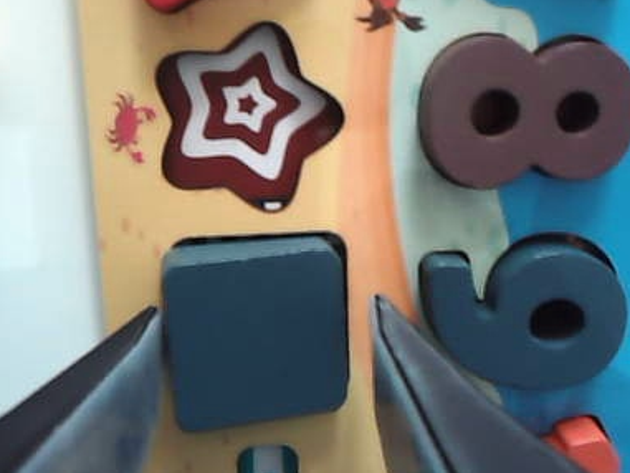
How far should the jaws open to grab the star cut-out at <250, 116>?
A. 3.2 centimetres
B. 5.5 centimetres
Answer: A
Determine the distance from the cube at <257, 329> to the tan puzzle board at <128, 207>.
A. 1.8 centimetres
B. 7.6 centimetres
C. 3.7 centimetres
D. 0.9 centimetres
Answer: C
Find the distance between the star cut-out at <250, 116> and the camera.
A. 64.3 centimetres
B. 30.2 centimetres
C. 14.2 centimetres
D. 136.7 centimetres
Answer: C
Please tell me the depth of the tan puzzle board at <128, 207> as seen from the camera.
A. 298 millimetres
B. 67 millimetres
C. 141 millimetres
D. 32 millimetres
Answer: C
